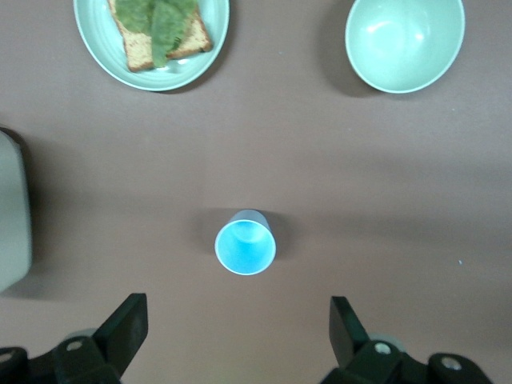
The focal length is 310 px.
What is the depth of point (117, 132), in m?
0.455
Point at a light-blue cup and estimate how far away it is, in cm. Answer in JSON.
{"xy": [244, 242], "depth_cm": 48.2}
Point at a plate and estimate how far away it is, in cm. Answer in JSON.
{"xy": [98, 30], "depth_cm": 41.0}
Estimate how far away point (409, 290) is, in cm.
49.7
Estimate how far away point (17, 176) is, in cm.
44.7
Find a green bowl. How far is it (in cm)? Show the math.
Pixel: (402, 43)
Edges: (346, 46), (460, 46)
Apparent span = 460 − 346 = 114 px
Real span ≈ 13.4 cm
Depth = focal length × real span ÷ apparent span = 310 × 13.4 ÷ 114 = 36.4 cm
